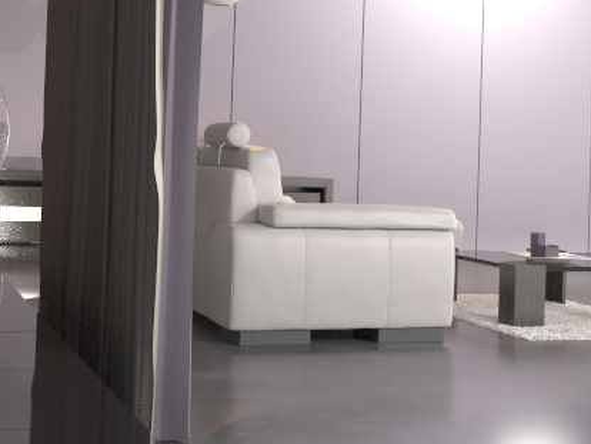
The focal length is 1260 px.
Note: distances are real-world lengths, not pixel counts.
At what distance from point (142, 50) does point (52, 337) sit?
0.69m

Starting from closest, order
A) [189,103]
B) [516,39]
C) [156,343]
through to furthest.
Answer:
[156,343] < [189,103] < [516,39]

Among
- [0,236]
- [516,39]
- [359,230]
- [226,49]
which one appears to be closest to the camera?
[359,230]

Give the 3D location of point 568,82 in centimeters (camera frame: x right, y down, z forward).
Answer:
(219, -112, 998)

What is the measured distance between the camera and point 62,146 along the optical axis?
4070 millimetres

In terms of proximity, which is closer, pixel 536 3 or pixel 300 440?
pixel 300 440

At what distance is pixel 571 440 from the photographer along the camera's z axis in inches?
134

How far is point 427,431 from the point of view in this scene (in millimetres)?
3469

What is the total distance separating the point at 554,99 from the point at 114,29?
7.13 metres

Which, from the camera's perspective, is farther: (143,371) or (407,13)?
(407,13)

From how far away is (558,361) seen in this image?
4.70 metres

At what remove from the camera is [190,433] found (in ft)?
11.1

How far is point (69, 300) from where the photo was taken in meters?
3.78

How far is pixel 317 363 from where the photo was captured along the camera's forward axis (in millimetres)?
4523

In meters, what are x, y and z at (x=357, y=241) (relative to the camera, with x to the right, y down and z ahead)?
(0.24, 0.08, 4.95)

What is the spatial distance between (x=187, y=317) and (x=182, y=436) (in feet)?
0.96

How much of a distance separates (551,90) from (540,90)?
101 mm

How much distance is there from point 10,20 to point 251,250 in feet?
14.5

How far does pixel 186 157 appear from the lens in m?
3.17

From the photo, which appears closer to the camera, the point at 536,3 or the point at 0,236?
the point at 0,236

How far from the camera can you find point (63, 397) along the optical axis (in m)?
2.27

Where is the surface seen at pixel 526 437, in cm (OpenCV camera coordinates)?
(62, 57, 343)

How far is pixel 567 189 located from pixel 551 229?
1.13 ft
